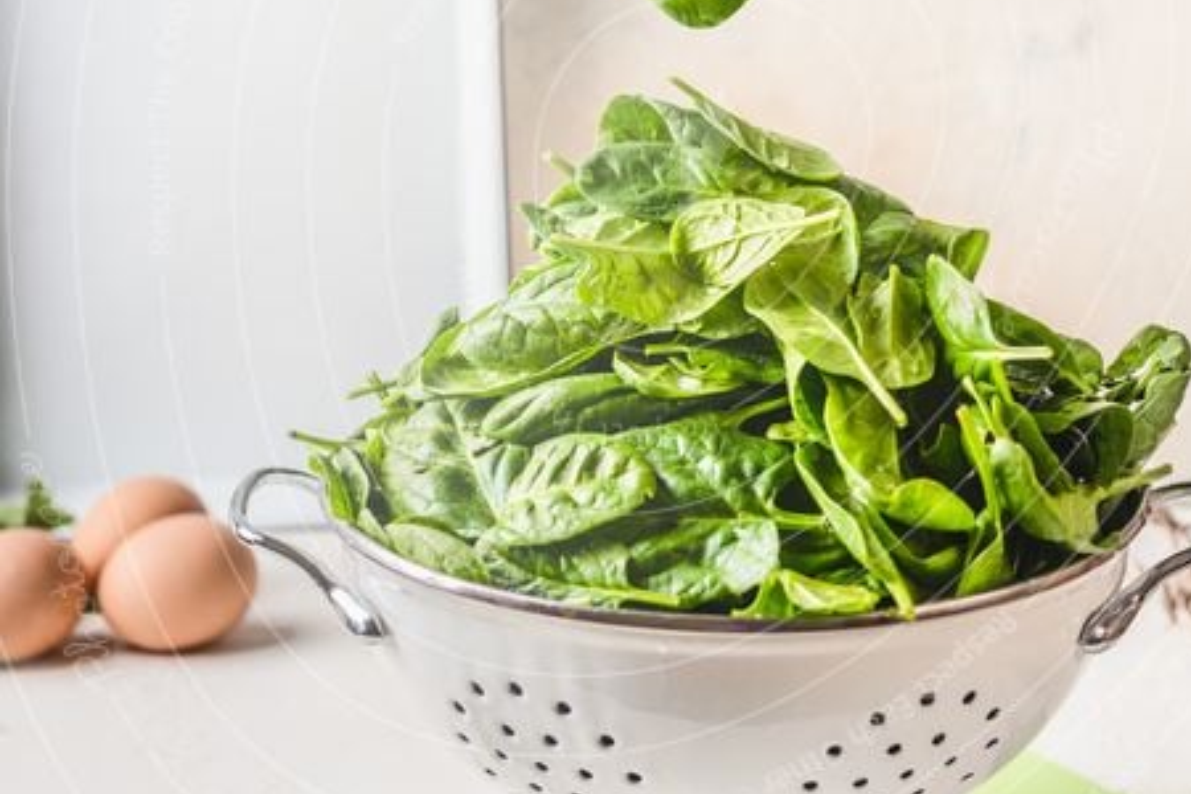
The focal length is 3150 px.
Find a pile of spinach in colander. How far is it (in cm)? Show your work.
Pixel: (747, 395)
Edges: (366, 387), (1176, 403)
Size in the image = sqrt((1176 - 366)^2 + (403 - 387)^2) = 810 px
True size: about 22.0 cm
Distance from the camera = focal length * true size / size in the image = 3150 * 22.0 / 810 = 85.6 cm
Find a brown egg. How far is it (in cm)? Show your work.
Pixel: (178, 583)
Edges: (101, 610), (252, 557)
Size in the image = sqrt((252 - 101)^2 + (610 - 557)^2) = 160 px
True size: about 5.8 cm
Distance from the camera = focal length * true size / size in the image = 3150 * 5.8 / 160 = 114.2 cm
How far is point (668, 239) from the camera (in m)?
0.867
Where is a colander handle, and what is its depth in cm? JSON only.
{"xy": [1168, 562], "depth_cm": 89.3}
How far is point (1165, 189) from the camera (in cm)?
135.5
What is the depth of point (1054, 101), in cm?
133.9
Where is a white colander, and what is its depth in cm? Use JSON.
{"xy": [731, 779], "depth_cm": 83.6}
